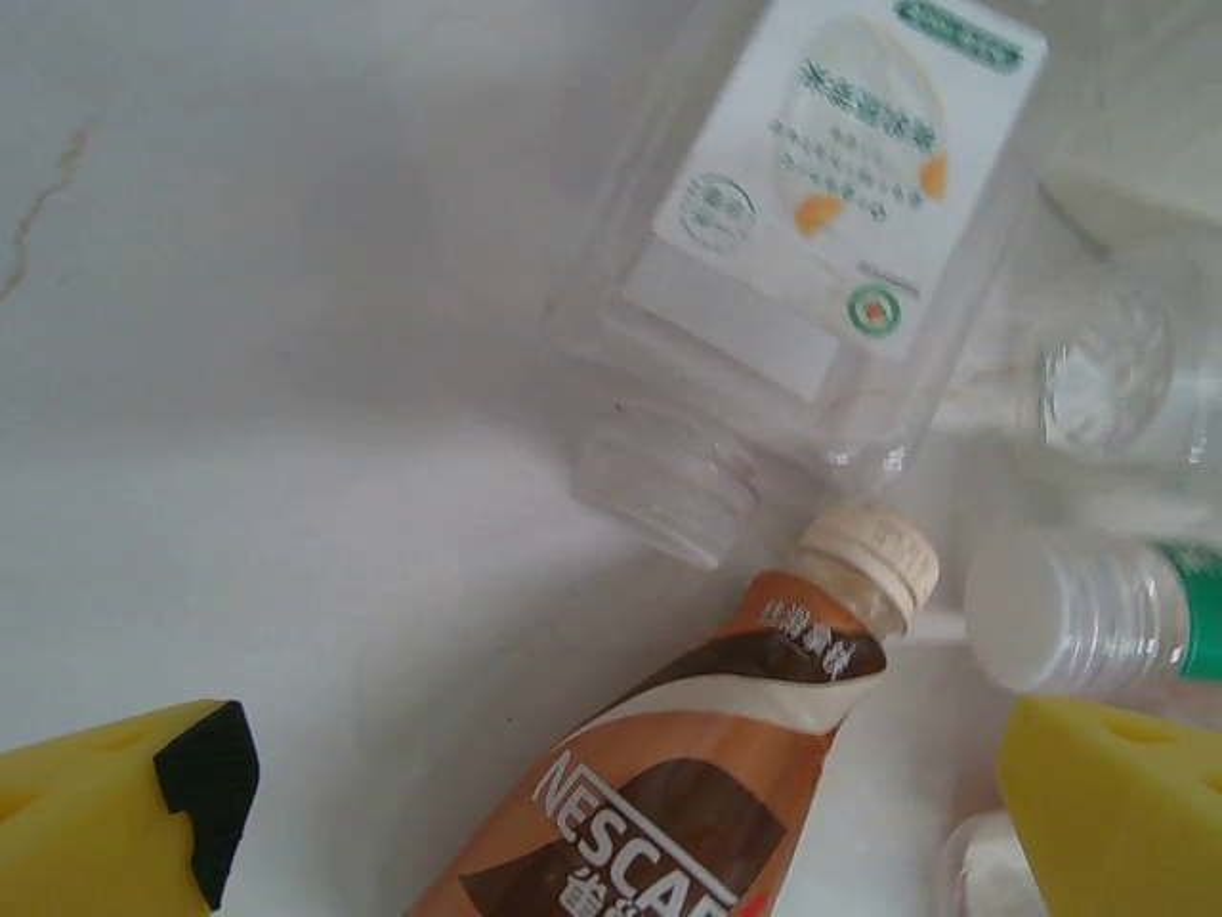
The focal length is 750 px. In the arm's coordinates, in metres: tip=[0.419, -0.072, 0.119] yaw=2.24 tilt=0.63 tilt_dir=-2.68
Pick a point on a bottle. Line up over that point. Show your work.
Bottle: at (669, 807)
Where the gripper would land: (567, 657)
Error right in the picture ≈ 0.016 m
Error up in the picture ≈ -0.024 m
Picture right, in the arm's axes = (cos(yaw), sin(yaw)) = (cos(2.24), sin(2.24)) = (-0.620, 0.784)
Picture up, in the arm's axes = (-sin(yaw), cos(yaw)) = (-0.784, -0.620)
Move = error right × picture right + error up × picture up = 0.016 × (-0.620, 0.784) + (-0.024) × (-0.784, -0.620) = (0.009, 0.027) m
New position = tip + move = (0.419, -0.072) + (0.009, 0.027) = (0.428, -0.045) m
Length of the move = √(0.009² + 0.027²) = 0.028 m
Lined up before moving (within 0.02 m)? 0.028 ≥ 0.02, so no
